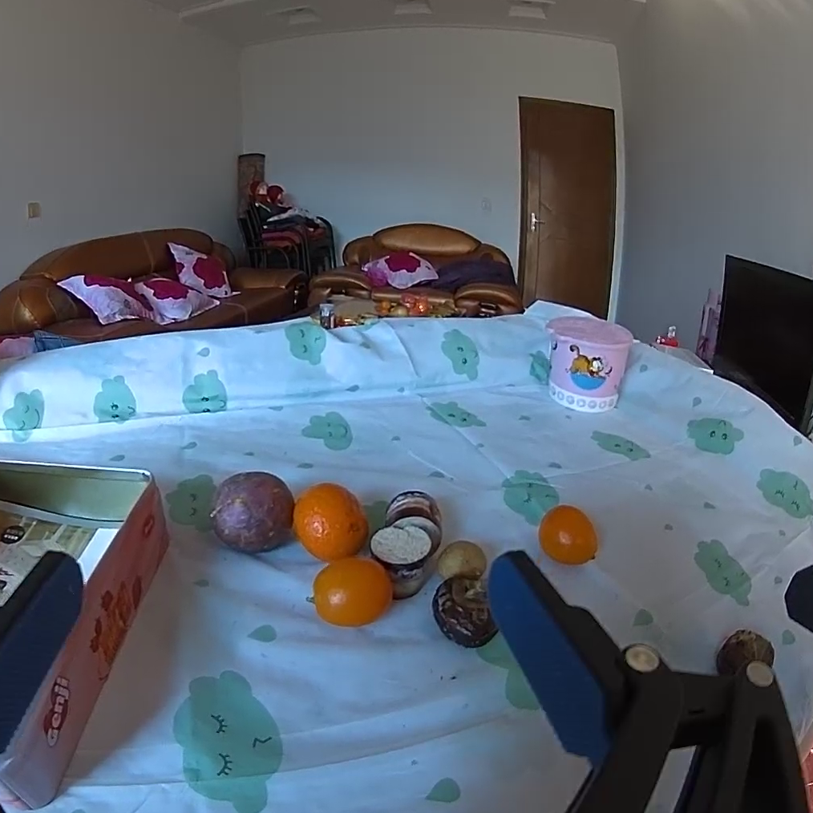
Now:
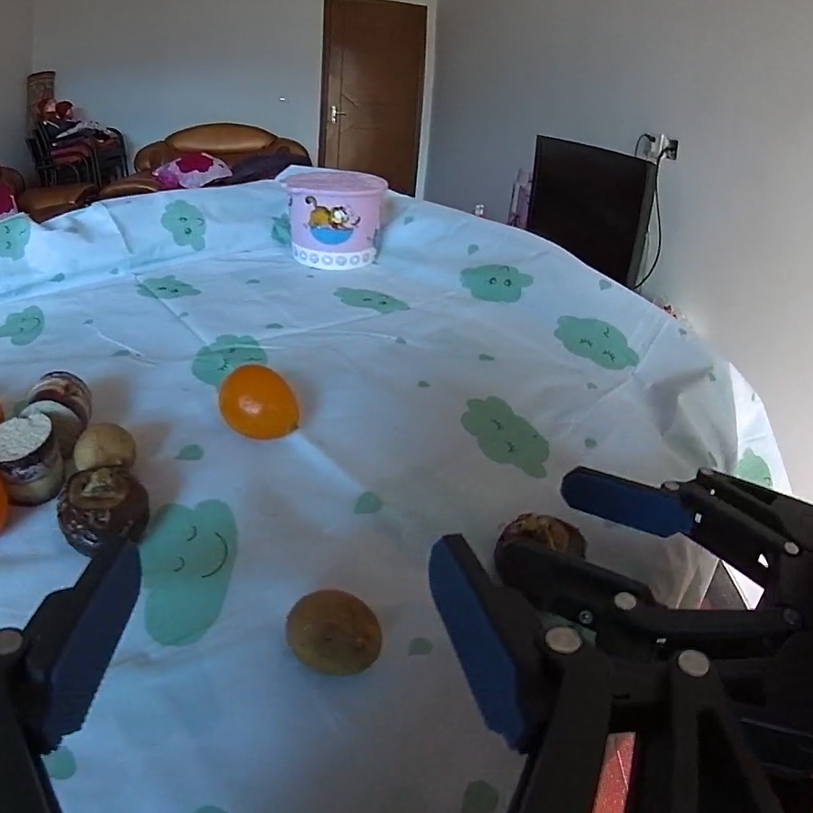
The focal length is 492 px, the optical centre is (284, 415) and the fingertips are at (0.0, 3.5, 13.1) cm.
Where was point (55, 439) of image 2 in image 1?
[431, 550]
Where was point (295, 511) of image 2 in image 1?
[597, 620]
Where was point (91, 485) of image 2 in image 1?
[473, 590]
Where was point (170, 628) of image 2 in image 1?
[521, 698]
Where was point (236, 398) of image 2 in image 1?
[556, 532]
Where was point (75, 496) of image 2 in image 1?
[459, 597]
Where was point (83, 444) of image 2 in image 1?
[451, 556]
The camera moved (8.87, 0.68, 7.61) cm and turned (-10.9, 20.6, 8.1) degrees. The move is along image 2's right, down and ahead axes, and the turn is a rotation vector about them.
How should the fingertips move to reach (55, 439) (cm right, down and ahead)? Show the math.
Match in image 1: (431, 550)
Lens distortion: too large to triangulate
Depth ≈ 19.5 cm
Right of the camera ≈ -9.8 cm
Down from the camera ≈ 1.0 cm
From the fingertips = (right, down, depth) - fingertips = (-9.8, 1.0, 19.5) - (0.0, 3.5, 13.1) = (-9.8, -2.5, 6.4) cm
Is that point where the fingertips would close? no
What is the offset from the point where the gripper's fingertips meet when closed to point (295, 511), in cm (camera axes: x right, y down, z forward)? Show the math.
Match in image 1: (597, 620)
Lens distortion: too large to triangulate
Depth ≈ 19.7 cm
Right of the camera = (x - centre x) * depth / focal length = (295 - 284) * 19.7 / 492 = 0.4 cm
Down from the camera = (y - centre y) * depth / focal length = (511 - 415) * 19.7 / 492 = 3.8 cm
From the fingertips = (right, down, depth) - fingertips = (0.4, 3.8, 19.7) - (0.0, 3.5, 13.1) = (0.4, 0.3, 6.6) cm
Is that point where the fingertips would close? no
